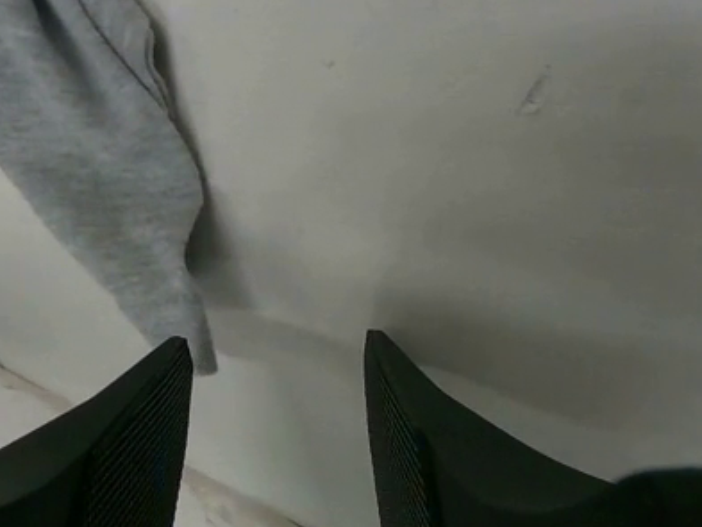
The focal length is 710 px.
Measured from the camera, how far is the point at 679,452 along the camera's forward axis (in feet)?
0.399

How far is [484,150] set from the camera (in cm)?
12.5

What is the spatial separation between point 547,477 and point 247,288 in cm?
11.1

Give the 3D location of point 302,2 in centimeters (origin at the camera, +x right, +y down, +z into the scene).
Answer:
(-1.0, -5.2, 13.8)

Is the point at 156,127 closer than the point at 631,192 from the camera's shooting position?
No

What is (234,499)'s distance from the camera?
20.4 cm

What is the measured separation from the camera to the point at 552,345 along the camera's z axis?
0.425 feet

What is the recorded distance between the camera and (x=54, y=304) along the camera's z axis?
0.239m

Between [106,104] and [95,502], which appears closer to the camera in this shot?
[95,502]

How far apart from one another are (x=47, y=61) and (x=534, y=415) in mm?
142

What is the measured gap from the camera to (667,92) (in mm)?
105

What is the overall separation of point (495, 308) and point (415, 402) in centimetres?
3.7

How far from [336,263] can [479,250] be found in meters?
0.035

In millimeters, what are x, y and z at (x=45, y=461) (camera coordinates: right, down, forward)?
(-36, 23, 80)

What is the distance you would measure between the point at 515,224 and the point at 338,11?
0.172ft

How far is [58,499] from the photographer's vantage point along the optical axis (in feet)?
0.234

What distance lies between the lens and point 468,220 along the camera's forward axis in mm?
132

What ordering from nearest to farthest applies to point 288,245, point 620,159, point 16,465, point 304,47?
point 16,465 < point 620,159 < point 304,47 < point 288,245

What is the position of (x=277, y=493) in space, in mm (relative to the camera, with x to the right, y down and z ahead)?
(-20, 64, 194)

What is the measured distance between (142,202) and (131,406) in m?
0.086

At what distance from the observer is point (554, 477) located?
0.075 metres

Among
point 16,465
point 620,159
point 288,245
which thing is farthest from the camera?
point 288,245

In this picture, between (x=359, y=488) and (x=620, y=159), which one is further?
(x=359, y=488)
